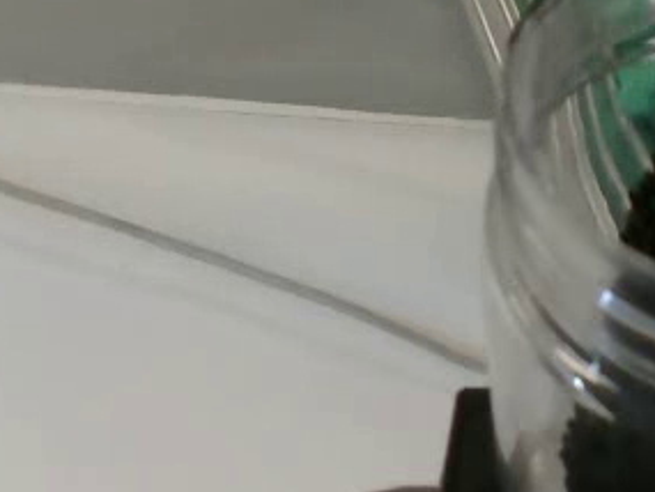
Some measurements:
point 145,256 depth estimate (mm) = 838
point 83,97 distance from viewpoint (mm) = 921
closest between point 182,327 and point 469,97 = point 182,327
camera range to point 143,164 (mm) = 893
point 33,54 depth value (mm) = 939
